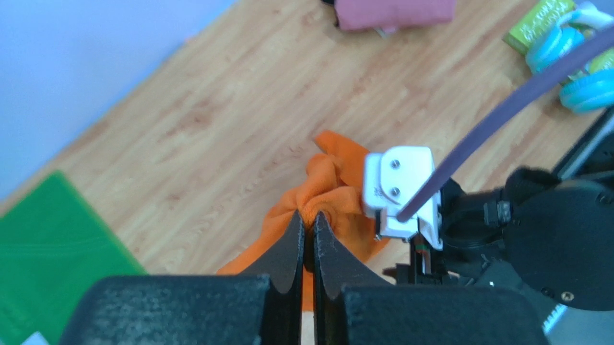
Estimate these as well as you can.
depth of the surface at column 237, row 48: 0.652 metres
camera depth of the surface at column 46, row 158: 0.608 metres
camera range to the green sheet at pixel column 50, row 244: 0.577 metres
viewer distance to the surface at column 8, row 137: 0.527 metres
3D distance between the green sheet at pixel column 50, row 244 and the surface at column 430, row 98: 0.774 metres
